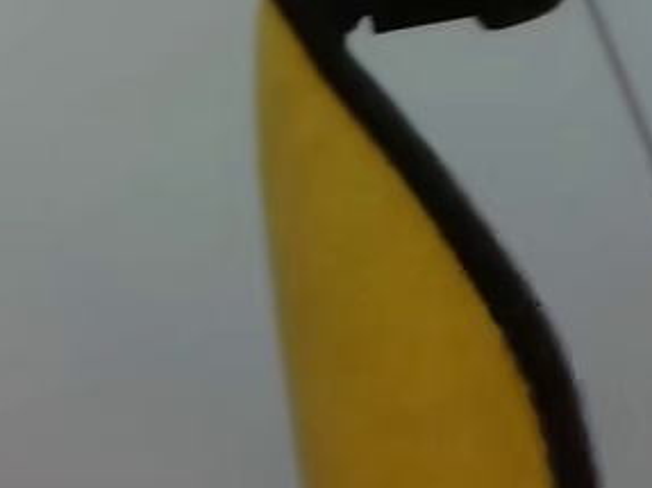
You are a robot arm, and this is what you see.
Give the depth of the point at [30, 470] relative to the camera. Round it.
50cm
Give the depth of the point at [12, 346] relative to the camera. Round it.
51cm
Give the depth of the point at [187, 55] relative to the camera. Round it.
55cm
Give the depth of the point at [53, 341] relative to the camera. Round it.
51cm
